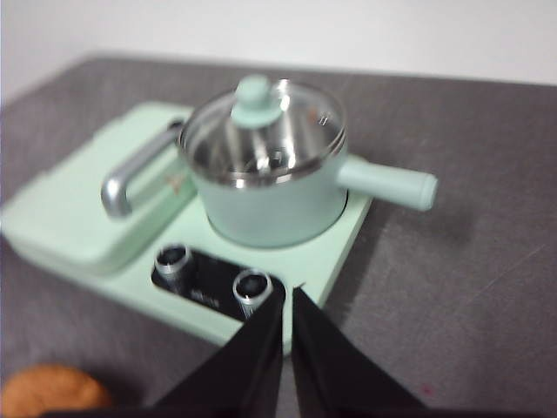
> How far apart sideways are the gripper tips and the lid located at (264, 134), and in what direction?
It's 1.9 centimeters left.
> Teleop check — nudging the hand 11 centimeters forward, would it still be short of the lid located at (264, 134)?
yes
